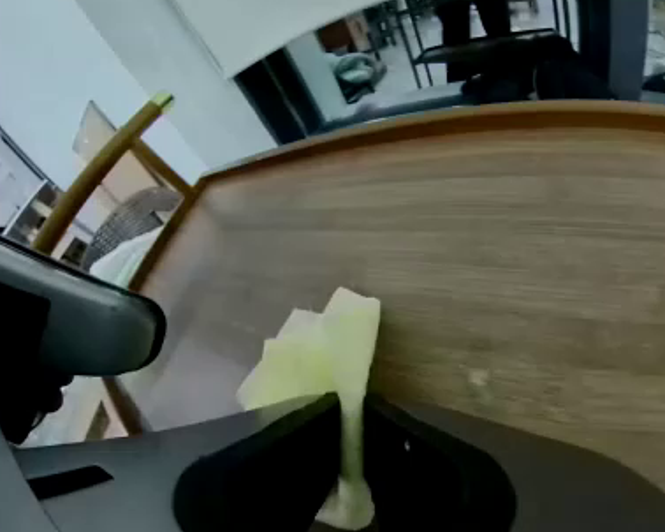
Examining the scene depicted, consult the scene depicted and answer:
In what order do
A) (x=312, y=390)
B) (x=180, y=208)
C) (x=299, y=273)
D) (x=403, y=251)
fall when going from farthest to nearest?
(x=180, y=208) → (x=299, y=273) → (x=403, y=251) → (x=312, y=390)

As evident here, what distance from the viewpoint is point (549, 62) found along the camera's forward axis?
34.4 cm

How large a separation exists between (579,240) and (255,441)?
0.489 feet

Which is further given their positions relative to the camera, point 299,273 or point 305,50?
point 305,50

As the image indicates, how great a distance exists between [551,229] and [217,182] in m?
0.37

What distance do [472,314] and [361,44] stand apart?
384.1cm

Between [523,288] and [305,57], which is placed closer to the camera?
[523,288]

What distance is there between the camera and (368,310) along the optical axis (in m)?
0.12

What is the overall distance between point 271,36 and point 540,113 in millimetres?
611

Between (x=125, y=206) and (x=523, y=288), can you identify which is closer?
(x=523, y=288)

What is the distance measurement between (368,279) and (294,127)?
0.87m

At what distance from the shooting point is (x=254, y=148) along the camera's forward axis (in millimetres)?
762

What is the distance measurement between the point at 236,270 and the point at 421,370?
0.16 meters

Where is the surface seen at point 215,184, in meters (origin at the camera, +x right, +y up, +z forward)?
(-0.160, 0.111, 0.342)

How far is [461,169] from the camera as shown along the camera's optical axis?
14.7cm

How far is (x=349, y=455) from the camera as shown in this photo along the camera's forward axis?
9.7 centimetres

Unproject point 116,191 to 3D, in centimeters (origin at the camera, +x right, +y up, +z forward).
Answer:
(-106.6, 36.6, 110.5)

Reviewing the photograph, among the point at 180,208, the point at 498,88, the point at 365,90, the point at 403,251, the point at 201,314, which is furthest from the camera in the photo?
the point at 365,90

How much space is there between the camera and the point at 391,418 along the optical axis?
0.08m

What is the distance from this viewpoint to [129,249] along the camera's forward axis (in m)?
0.74

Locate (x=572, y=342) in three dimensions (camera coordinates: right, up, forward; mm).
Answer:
(91, -29, 77)

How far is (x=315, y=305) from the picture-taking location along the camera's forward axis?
5.92 inches

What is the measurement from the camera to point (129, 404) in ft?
0.63
